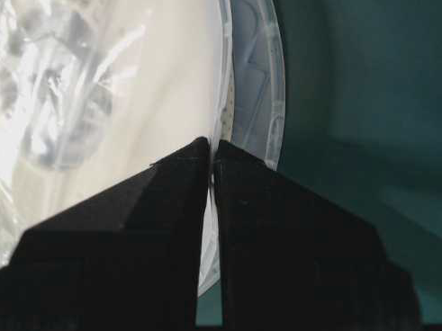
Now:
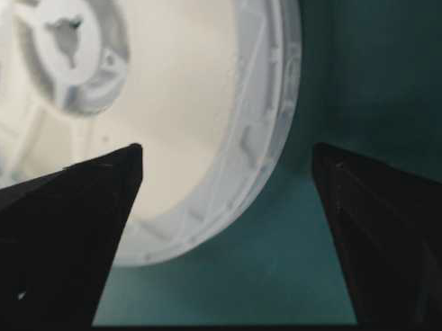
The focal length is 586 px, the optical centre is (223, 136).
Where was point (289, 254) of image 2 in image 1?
out of view
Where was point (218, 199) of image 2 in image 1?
out of view
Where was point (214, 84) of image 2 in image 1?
out of view
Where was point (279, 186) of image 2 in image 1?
out of view
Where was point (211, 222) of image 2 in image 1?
out of view
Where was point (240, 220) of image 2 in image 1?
out of view
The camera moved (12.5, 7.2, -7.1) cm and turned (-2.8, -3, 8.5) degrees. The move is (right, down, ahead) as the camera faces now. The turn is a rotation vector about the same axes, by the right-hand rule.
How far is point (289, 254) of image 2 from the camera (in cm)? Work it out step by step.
Match in image 1: out of view, so can't triangulate
Depth by eye ≈ 19.0 cm
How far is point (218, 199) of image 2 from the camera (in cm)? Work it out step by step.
Match in image 1: out of view, so can't triangulate
Depth by eye ≈ 19.8 cm
